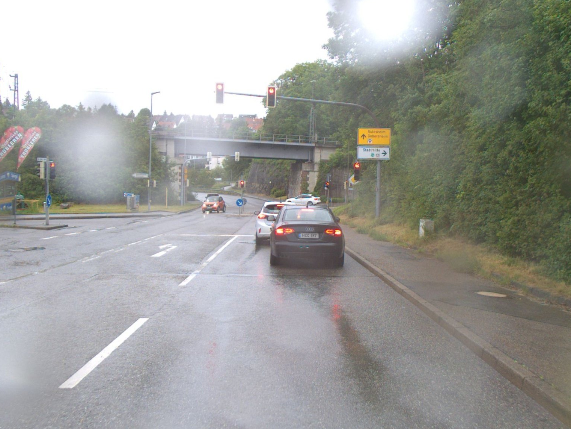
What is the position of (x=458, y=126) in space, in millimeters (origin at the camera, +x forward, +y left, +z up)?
(19007, -5459, 2649)

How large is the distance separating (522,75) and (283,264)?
258 inches

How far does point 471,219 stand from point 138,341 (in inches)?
471

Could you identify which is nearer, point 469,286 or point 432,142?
point 469,286

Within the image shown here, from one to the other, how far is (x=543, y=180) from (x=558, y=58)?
2334 millimetres

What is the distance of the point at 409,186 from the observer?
2618 cm

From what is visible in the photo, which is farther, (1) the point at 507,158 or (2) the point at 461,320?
(1) the point at 507,158

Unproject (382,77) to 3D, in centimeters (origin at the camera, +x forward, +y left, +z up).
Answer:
(4068, -657, 878)

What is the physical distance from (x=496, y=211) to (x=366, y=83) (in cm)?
2784

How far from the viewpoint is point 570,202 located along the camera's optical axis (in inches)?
442

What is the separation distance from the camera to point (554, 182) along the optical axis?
11.7 metres

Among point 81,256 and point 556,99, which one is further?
point 81,256

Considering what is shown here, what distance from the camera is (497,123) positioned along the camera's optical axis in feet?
46.0

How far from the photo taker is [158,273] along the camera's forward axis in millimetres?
12033

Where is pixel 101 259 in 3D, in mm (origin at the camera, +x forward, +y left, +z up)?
(14416, 4352, -1017)

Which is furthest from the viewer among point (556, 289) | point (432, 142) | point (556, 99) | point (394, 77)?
point (394, 77)

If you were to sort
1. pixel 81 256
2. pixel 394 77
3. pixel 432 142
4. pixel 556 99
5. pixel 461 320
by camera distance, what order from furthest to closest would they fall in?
pixel 394 77, pixel 432 142, pixel 81 256, pixel 556 99, pixel 461 320

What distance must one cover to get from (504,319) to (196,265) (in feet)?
24.8

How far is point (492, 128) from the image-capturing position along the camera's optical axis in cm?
1421

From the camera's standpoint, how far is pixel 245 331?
272 inches

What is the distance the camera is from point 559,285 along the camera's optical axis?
32.4ft

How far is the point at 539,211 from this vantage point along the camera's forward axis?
12.2m

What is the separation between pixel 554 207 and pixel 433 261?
324cm
